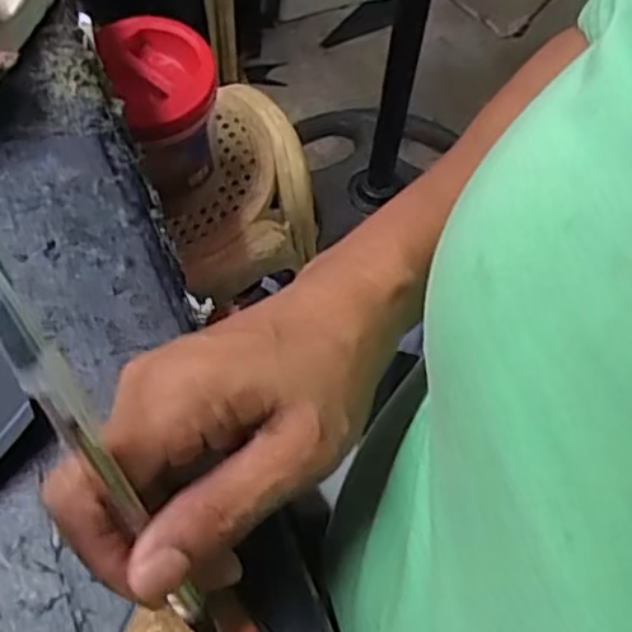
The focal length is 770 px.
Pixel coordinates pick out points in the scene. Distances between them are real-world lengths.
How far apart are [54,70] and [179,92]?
0.902ft

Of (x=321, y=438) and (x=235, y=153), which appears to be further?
(x=235, y=153)

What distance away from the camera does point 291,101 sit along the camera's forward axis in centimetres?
147.5

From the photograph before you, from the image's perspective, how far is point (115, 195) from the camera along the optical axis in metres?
0.357

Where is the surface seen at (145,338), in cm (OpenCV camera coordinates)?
(-7.1, 1.0, 31.9)

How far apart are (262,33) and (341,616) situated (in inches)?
56.80

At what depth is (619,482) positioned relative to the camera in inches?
5.31

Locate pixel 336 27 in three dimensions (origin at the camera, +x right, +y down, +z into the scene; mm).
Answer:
(40, -579, 1559)

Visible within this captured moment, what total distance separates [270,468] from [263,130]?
66.0cm

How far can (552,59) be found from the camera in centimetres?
34.1

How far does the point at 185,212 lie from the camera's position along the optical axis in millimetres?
758

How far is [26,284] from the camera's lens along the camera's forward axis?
0.332m

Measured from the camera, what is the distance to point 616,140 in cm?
15.2

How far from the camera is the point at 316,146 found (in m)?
1.404

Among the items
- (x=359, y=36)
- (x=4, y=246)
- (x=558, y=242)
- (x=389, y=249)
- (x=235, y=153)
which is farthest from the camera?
(x=359, y=36)

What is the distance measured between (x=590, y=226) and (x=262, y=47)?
57.99 inches

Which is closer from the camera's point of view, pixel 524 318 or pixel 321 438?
pixel 524 318

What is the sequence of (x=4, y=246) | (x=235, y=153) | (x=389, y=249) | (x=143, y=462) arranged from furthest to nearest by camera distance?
(x=235, y=153), (x=4, y=246), (x=389, y=249), (x=143, y=462)

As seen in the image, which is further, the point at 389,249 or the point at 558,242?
the point at 389,249

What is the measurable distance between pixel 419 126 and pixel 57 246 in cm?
115.4

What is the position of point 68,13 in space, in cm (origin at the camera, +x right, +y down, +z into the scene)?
(-13.6, -16.6, 42.0)

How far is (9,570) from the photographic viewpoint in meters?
0.266

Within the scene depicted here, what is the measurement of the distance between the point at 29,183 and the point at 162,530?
0.217 metres
